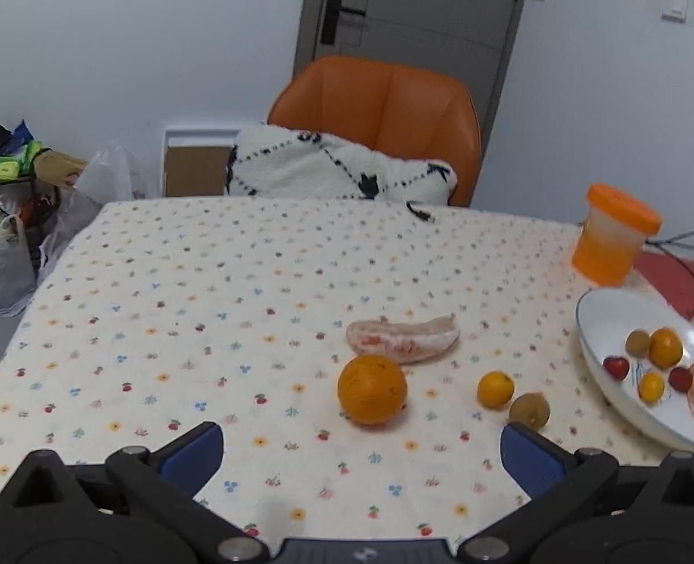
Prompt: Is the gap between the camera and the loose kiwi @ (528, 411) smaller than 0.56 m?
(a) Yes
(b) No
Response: (a)

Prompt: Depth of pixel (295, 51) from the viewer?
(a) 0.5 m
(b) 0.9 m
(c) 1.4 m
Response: (c)

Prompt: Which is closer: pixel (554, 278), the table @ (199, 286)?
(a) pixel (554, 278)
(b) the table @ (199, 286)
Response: (b)

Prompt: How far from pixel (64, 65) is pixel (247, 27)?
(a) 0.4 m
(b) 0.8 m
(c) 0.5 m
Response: (b)

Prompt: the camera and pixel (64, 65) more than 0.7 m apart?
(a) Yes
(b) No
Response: (a)

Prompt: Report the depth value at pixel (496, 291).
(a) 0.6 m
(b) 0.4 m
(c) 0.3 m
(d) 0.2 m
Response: (b)

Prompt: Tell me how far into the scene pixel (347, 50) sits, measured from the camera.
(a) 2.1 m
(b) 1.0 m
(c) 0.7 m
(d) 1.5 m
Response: (d)

